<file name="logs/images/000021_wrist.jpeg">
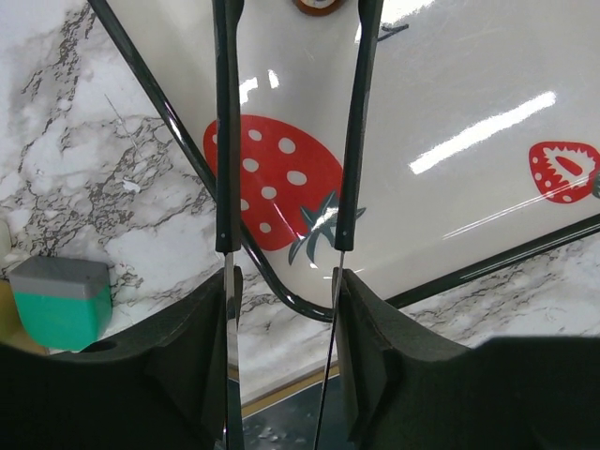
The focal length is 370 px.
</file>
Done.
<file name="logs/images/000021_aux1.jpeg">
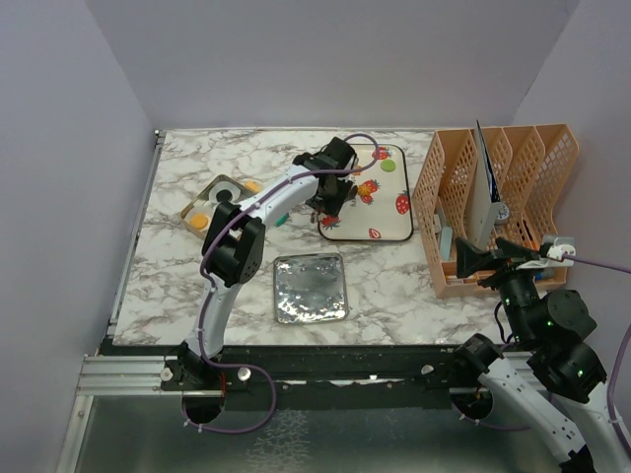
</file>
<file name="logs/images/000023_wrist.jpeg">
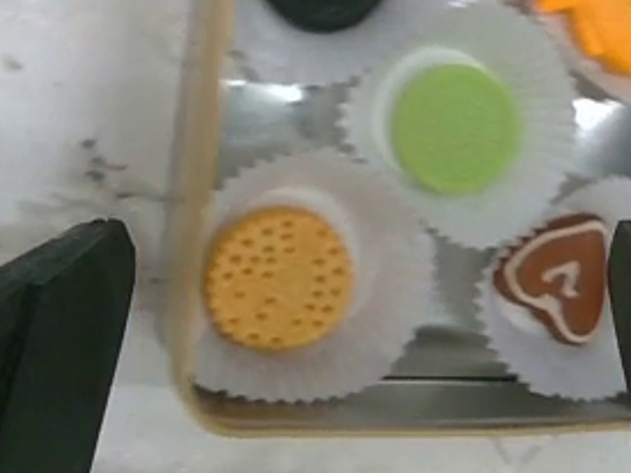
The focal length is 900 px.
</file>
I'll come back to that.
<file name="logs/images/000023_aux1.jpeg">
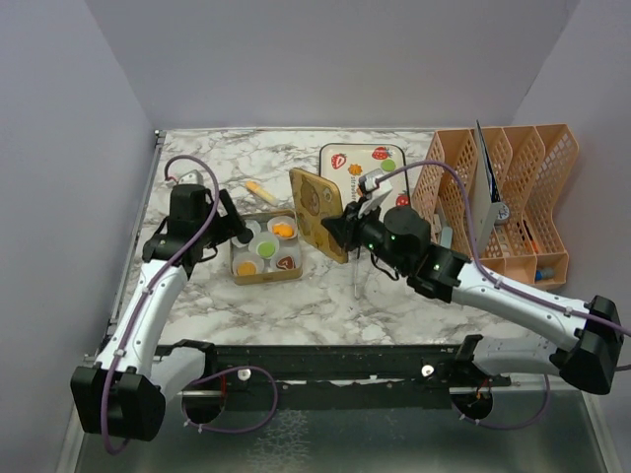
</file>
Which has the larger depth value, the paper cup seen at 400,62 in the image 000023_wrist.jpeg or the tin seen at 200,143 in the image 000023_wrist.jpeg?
The paper cup
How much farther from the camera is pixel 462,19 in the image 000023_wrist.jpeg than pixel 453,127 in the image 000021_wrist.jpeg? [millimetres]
126 millimeters
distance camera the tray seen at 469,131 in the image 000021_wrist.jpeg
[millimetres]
172 millimeters
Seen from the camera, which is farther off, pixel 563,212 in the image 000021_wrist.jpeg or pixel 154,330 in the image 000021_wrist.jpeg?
Pixel 563,212 in the image 000021_wrist.jpeg
